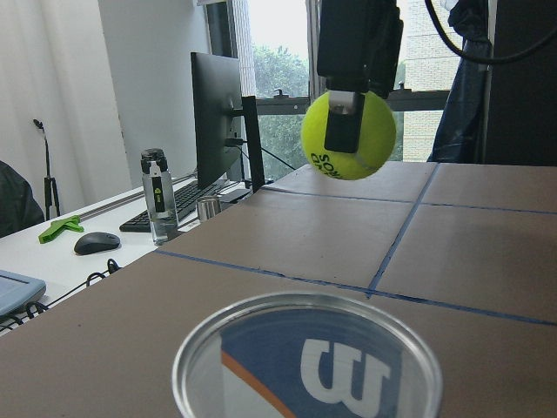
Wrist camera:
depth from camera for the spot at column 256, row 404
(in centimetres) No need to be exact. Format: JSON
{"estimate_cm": 38}
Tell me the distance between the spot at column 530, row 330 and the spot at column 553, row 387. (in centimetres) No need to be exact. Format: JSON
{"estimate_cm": 9}
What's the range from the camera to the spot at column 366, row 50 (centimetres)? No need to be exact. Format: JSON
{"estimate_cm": 30}
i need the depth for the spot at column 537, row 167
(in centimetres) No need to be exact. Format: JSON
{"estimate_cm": 110}
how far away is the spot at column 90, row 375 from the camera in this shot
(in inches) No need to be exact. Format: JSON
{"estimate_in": 17}
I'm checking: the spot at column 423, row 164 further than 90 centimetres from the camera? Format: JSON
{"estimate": true}
